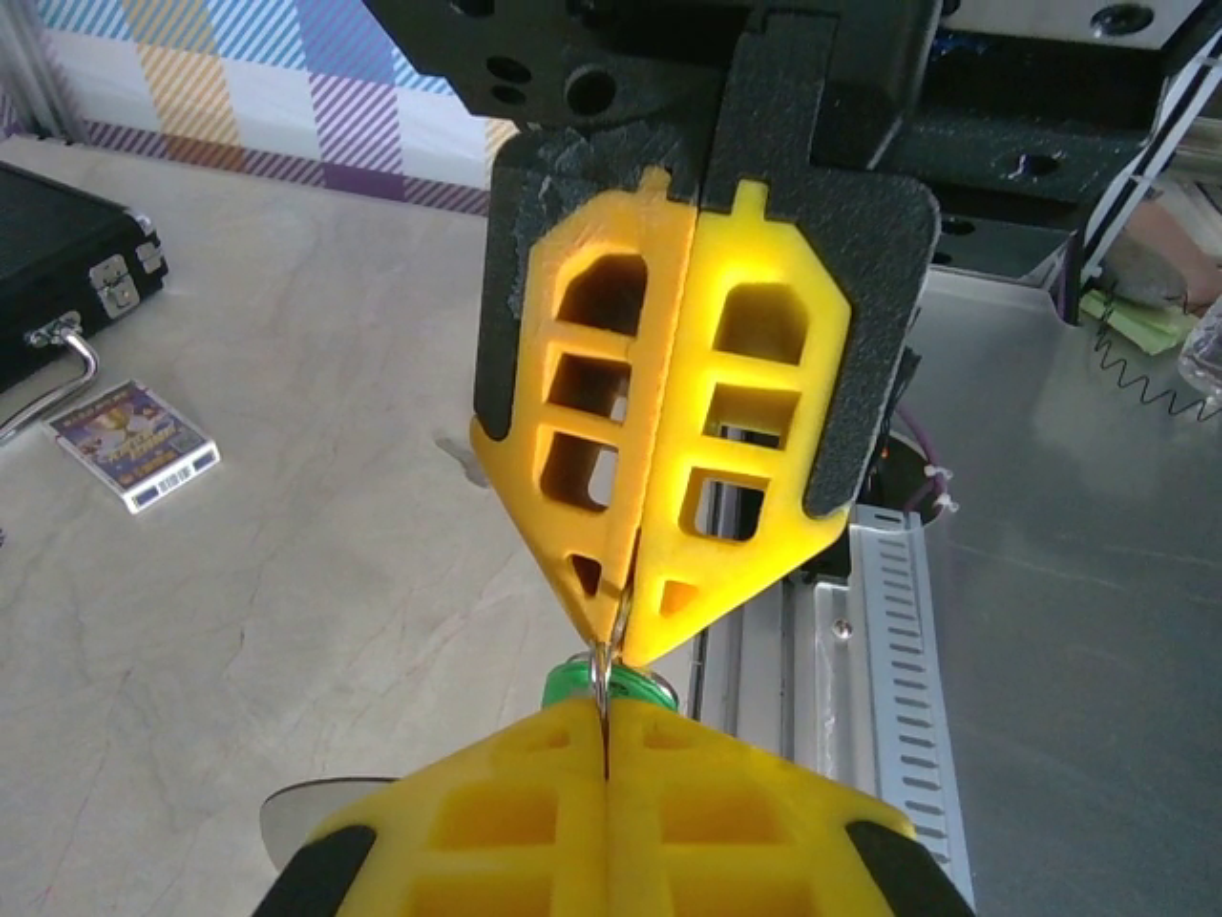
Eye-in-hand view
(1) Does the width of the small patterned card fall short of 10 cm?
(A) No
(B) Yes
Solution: (B)
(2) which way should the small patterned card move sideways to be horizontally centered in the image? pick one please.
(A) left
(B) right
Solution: (B)
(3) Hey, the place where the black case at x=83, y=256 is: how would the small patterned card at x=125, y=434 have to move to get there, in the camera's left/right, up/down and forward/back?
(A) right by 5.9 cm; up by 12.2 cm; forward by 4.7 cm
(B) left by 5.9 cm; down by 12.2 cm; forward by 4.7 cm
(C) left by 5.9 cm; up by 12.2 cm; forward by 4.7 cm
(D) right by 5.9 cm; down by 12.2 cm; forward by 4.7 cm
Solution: (C)
